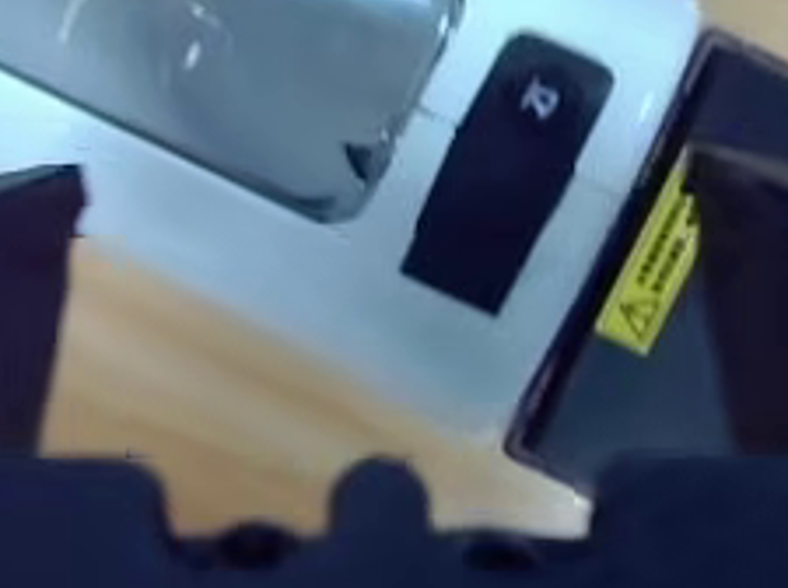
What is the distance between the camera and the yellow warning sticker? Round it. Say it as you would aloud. twenty-three centimetres
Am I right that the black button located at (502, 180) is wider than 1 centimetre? yes
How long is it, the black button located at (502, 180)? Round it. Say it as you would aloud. five centimetres
